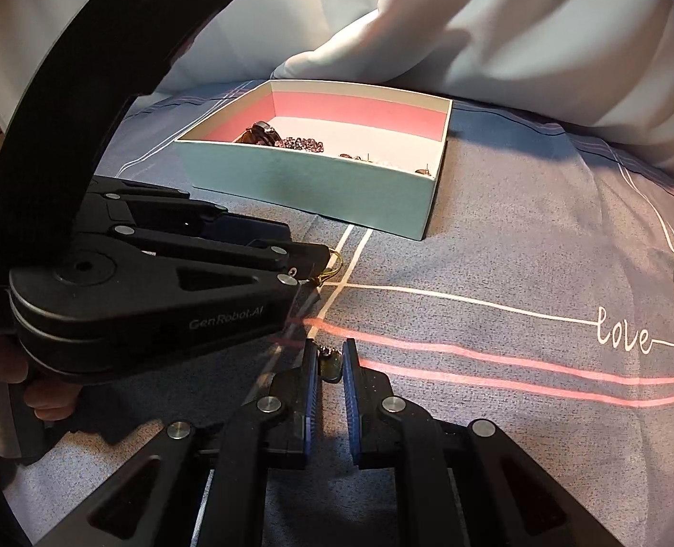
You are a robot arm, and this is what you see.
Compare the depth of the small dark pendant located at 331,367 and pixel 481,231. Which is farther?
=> pixel 481,231
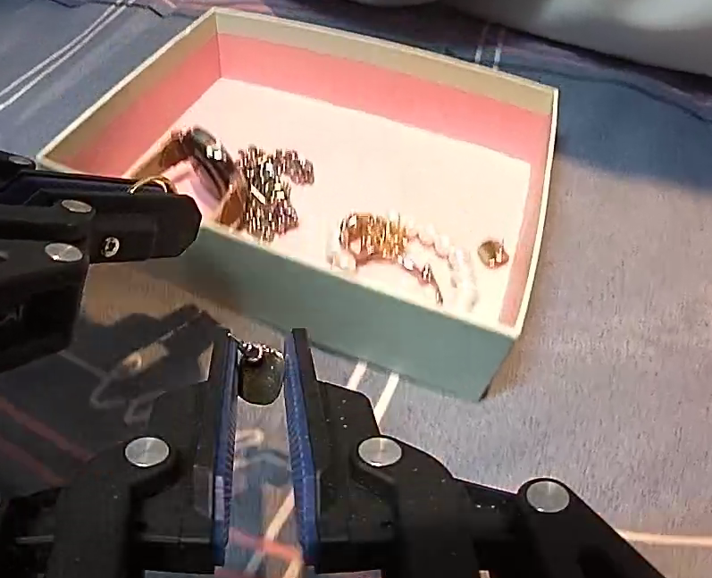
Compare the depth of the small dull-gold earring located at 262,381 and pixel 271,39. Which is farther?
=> pixel 271,39
